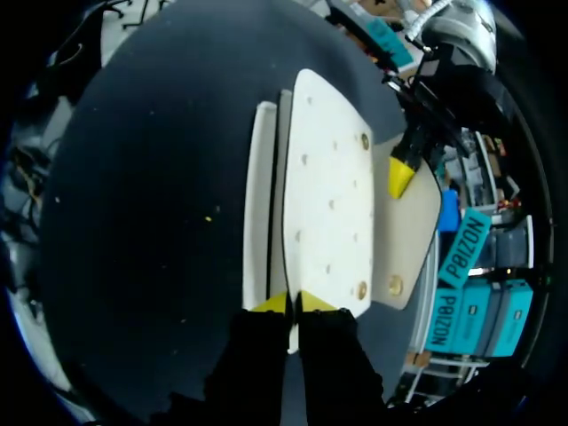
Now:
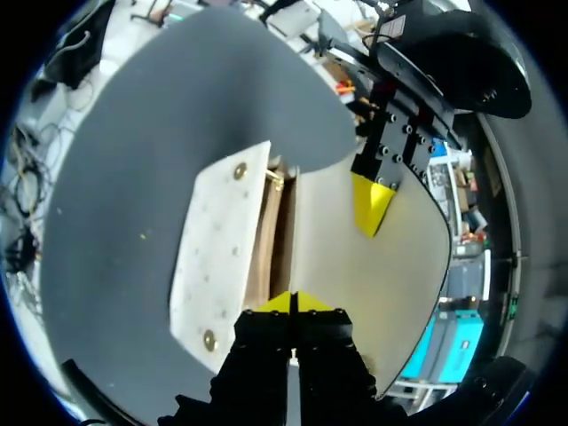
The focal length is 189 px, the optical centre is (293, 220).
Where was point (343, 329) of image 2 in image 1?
on the gripper
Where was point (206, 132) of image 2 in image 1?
[275, 80]
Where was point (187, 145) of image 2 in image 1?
[256, 91]
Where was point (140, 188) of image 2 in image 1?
[195, 144]
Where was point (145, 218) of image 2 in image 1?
[208, 189]
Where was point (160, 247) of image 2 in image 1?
[238, 232]
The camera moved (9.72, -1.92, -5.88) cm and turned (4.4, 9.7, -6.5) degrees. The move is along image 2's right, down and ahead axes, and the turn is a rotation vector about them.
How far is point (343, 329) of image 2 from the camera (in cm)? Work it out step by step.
Same point in image 1: it moves with the camera, so can't triangulate
Depth by eye ≈ 6.8 cm
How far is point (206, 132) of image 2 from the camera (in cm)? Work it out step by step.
Same point in image 1: (275, 80)
Lens distortion: too large to triangulate
Depth by eye ≈ 23.8 cm
